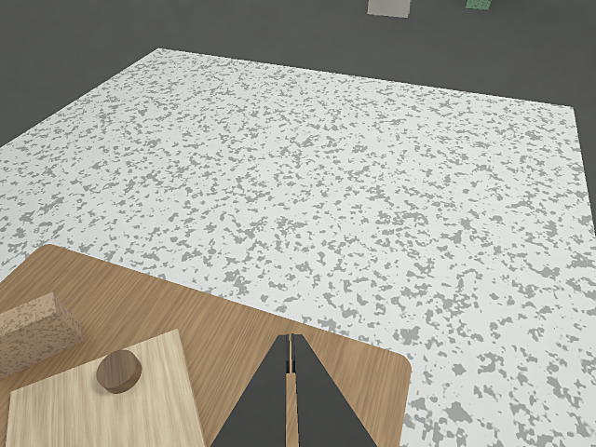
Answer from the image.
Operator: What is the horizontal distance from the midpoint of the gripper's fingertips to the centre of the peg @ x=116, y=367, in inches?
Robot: 6.1 inches
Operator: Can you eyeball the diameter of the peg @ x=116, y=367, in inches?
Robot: 1.2 inches
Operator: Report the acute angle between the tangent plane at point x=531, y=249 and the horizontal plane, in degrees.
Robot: 0°
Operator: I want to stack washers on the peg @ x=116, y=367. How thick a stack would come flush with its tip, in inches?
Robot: 0.5 inches
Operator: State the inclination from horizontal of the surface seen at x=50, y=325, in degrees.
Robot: 90°
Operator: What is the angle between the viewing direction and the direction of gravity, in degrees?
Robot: 44°
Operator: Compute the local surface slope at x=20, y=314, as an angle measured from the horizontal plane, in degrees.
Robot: 0°
